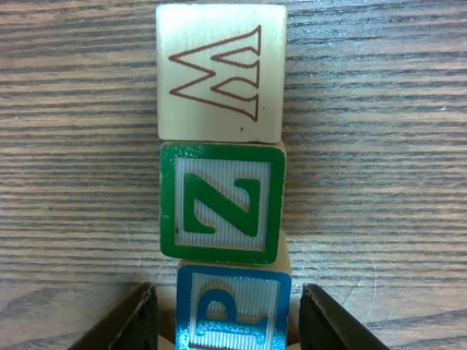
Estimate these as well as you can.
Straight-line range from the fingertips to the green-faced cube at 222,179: 3 cm.
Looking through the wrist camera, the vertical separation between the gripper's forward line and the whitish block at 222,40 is 7 cm up.
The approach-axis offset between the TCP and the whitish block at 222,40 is 1 cm.
